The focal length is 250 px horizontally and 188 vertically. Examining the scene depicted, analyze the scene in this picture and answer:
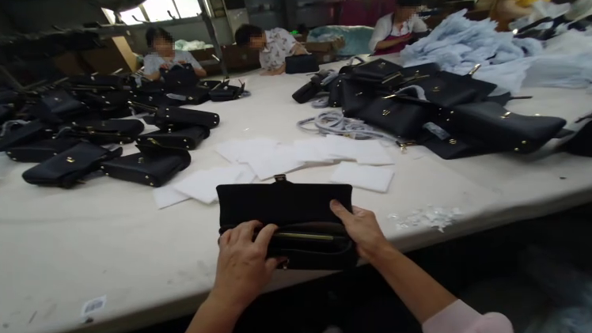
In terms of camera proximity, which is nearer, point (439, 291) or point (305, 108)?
point (439, 291)

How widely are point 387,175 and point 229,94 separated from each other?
1.048 m

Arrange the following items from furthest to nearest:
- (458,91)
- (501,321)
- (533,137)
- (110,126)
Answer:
1. (110,126)
2. (458,91)
3. (533,137)
4. (501,321)

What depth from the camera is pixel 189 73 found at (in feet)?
5.352

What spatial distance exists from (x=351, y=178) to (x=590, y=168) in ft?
2.029

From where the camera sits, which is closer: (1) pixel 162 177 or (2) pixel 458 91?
(1) pixel 162 177

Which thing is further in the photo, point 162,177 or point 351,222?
point 162,177

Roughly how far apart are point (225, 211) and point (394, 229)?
362 mm

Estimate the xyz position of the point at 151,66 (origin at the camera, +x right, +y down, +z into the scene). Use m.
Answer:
(-1.124, -1.030, 1.805)

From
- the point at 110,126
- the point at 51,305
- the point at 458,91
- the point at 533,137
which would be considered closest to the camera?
the point at 51,305

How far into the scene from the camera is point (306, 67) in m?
1.669

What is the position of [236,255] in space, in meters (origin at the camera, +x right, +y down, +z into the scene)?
(-0.086, 0.166, 0.354)

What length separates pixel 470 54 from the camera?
118.5cm

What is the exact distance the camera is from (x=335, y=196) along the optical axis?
432 millimetres

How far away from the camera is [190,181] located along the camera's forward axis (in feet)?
2.385

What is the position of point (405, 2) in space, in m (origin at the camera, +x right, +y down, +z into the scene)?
(0.813, -1.629, 1.818)

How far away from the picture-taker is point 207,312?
304mm

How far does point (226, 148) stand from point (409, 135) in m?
0.633

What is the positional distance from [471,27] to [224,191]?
1.589m

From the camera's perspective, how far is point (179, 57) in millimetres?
1805

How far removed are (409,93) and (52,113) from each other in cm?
155.3

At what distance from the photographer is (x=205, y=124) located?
976 mm

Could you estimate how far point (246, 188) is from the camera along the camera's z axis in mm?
432
